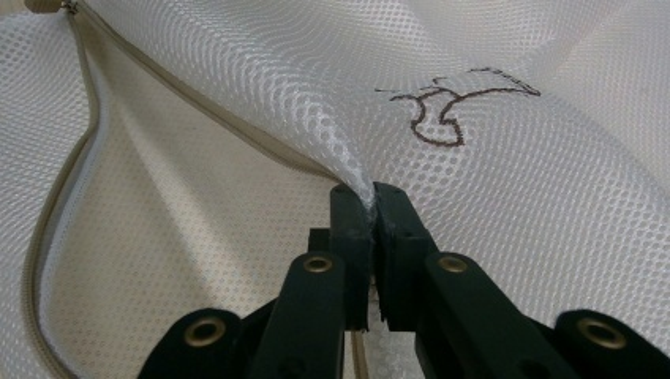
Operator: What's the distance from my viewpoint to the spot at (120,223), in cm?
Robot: 16.6cm
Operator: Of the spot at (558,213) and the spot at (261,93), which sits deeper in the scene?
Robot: the spot at (558,213)
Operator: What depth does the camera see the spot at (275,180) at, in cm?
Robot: 17.0cm
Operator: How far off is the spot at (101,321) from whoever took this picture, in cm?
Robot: 14.6cm
